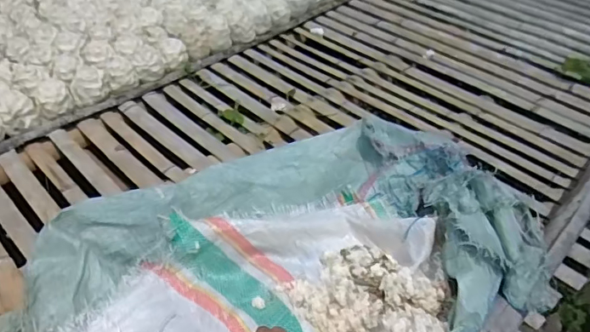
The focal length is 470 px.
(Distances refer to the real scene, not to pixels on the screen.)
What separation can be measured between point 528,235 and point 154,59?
3.171ft

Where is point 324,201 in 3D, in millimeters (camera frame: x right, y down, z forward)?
(52, 68, 901)

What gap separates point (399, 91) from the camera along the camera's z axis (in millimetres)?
1338

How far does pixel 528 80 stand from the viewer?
1365 millimetres

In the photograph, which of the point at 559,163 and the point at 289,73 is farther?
the point at 289,73

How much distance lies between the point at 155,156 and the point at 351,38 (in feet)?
2.585

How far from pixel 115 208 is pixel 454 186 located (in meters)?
0.552

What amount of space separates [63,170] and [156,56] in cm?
43.0

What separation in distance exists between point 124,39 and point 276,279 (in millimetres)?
856

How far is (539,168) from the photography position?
1.088m

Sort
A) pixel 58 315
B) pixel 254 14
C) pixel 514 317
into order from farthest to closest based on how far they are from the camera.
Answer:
pixel 254 14
pixel 514 317
pixel 58 315

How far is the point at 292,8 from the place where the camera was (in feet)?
5.139

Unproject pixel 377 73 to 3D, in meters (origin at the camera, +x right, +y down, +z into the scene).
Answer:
(0.227, -0.259, 1.401)

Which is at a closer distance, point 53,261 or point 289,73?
point 53,261

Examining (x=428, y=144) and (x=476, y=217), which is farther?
(x=428, y=144)

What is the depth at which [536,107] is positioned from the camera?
126.3 centimetres

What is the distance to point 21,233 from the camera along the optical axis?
84.0 centimetres

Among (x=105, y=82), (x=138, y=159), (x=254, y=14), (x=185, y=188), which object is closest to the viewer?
(x=185, y=188)

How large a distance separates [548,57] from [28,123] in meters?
1.398

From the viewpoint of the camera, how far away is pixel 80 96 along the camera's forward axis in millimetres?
1132

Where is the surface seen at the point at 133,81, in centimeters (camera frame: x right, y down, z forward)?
(-41.8, -21.7, 120.7)

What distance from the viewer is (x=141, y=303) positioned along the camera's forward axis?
2.307ft

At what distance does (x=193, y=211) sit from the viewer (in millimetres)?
832
